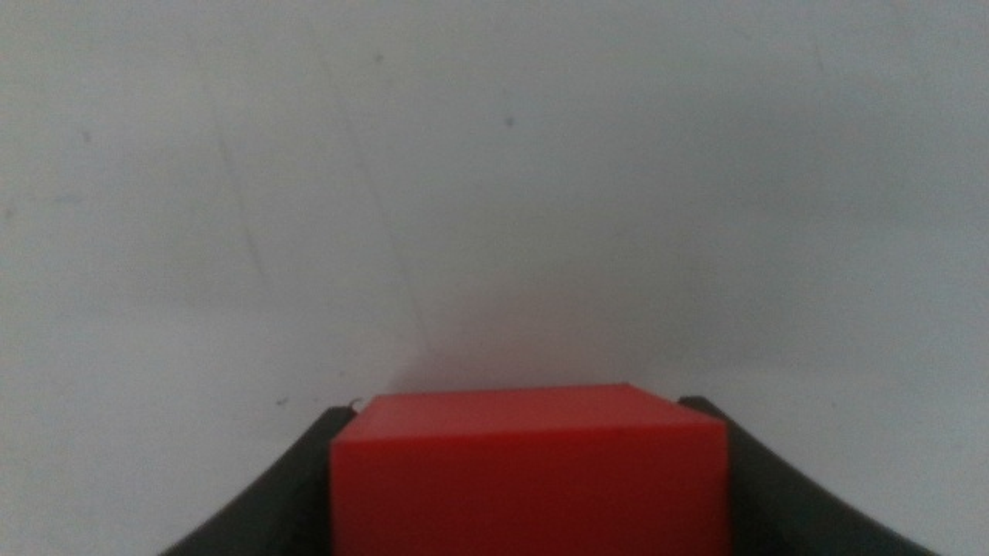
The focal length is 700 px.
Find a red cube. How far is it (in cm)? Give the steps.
Location: (578, 470)
Edge pixels: (331, 470), (727, 470)
Span in the image = 727 − 331 = 396 px
Physical span ≈ 5.3 cm
Distance = focal length × physical span ÷ span in the image = 700 × 5.3 ÷ 396 = 9.4 cm
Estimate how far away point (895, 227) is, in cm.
15.1
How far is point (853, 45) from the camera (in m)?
0.155
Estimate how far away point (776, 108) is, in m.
0.151
